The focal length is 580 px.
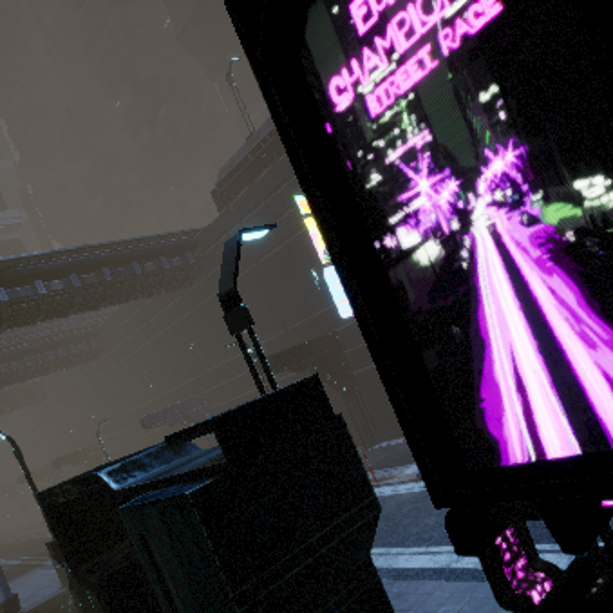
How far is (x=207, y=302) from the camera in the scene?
30.2m

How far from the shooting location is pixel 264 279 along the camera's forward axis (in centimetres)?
2647

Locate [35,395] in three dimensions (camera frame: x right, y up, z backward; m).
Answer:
(-22.31, -7.76, -52.00)

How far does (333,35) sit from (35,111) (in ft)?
253

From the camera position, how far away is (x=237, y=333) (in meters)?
6.54

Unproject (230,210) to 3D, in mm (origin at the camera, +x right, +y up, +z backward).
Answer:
(-3121, 4074, -26800)

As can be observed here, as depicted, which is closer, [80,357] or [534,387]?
[534,387]

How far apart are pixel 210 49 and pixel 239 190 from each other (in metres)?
23.0

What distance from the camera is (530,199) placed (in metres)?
2.53

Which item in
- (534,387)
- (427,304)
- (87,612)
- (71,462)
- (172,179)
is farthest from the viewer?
(172,179)

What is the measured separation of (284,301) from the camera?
25.9 metres

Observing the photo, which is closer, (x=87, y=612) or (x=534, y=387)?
(x=534, y=387)

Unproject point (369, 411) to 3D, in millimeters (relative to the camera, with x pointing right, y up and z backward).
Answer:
(2694, -4378, -23440)

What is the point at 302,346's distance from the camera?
22.3 meters

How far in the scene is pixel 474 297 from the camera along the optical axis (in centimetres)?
286

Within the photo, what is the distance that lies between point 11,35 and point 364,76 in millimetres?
81464

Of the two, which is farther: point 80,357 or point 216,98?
point 216,98

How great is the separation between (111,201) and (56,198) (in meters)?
13.4

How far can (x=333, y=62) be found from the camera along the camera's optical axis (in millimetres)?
3217

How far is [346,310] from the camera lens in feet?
68.8

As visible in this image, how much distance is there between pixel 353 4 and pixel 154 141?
5160cm

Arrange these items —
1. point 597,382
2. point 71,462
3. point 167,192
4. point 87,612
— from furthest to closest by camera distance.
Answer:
point 167,192 > point 71,462 > point 87,612 > point 597,382

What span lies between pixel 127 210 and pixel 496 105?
198ft
